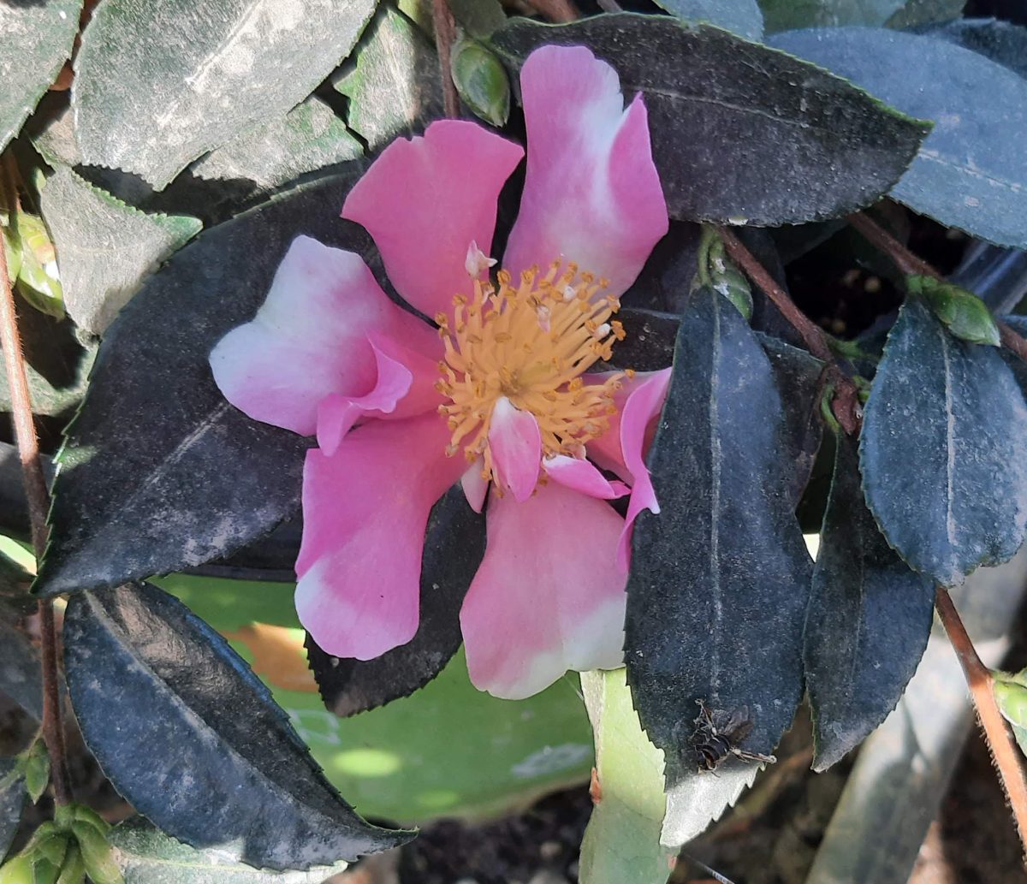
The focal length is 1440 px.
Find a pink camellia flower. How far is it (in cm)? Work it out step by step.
Pixel: (472, 380)
Opposite edges: (472, 678), (539, 51)
Span in pixels = √((539 − 472)² + (678 − 51)²) = 631 px
True span ≈ 7.0 cm
Distance from the camera = focal length × true span ÷ span in pixels = 1440 × 7.0 ÷ 631 = 16.0 cm
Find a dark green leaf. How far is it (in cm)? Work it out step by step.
Pixel: (715, 565)
Opposite edges: (698, 832), (727, 302)
Span in pixels = √((727 − 698)² + (832 − 302)²) = 531 px
True span ≈ 5.7 cm
Distance from the camera = focal length × true span ÷ span in pixels = 1440 × 5.7 ÷ 531 = 15.5 cm
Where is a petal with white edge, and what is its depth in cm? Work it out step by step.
Pixel: (585, 171)
Opposite edges: (566, 46), (610, 293)
Span in pixels = √((610 − 566)² + (293 − 46)²) = 251 px
True span ≈ 2.7 cm
Distance from the camera = focal length × true span ÷ span in pixels = 1440 × 2.7 ÷ 251 = 15.5 cm
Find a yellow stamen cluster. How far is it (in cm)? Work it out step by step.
Pixel: (530, 359)
Opposite edges: (446, 452), (604, 279)
Span in pixels = √((604 − 446)² + (452 − 279)²) = 234 px
True span ≈ 2.7 cm
Distance from the camera = focal length × true span ÷ span in pixels = 1440 × 2.7 ÷ 234 = 16.6 cm
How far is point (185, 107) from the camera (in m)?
0.158
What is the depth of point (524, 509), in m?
0.168
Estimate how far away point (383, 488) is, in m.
0.159
